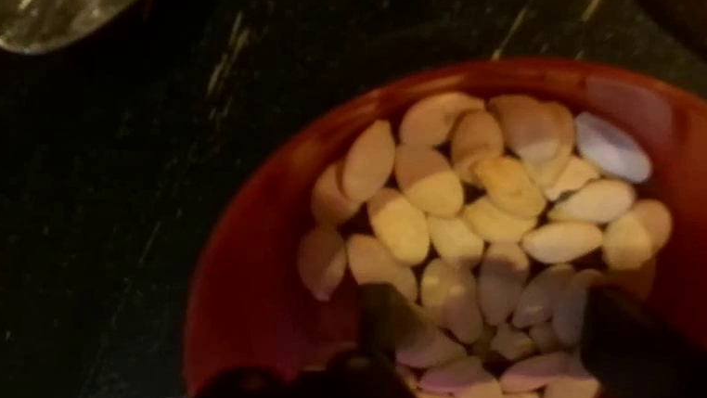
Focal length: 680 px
Judging by eye, point (25, 255) is 181 mm from the camera.
The range from the camera to point (450, 397) is 170 mm.
From the viewpoint of this photo, point (222, 308) is 160 mm away.
The vector from point (25, 255) to point (405, 345) has a length of 103 mm.
Judging by eye, point (537, 333) is 164 mm from the camera.
